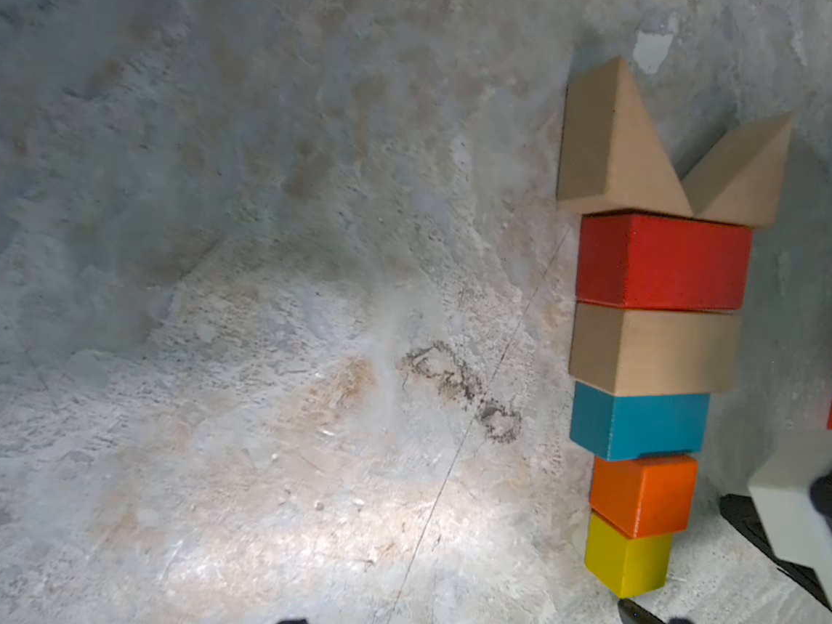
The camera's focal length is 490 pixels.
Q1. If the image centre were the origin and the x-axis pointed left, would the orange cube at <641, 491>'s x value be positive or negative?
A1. negative

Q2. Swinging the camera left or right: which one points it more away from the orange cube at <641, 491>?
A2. left

